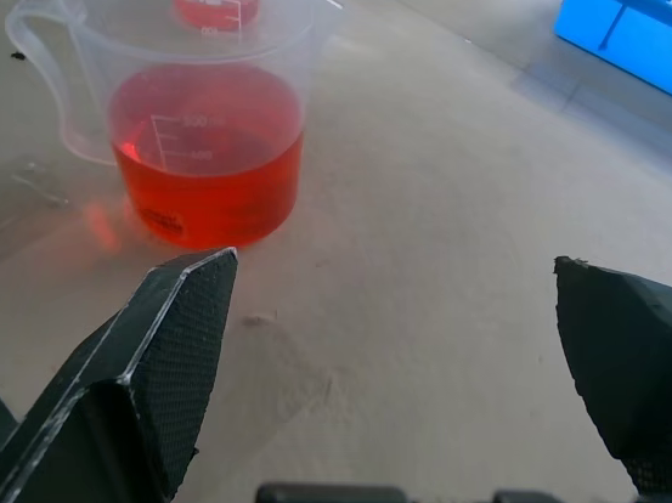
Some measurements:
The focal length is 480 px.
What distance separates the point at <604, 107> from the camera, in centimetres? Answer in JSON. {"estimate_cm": 33.4}
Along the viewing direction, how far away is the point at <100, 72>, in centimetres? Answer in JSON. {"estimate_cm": 15.5}
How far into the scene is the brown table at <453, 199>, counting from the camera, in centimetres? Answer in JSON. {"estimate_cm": 25.8}
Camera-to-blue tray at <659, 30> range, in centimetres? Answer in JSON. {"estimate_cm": 34.6}
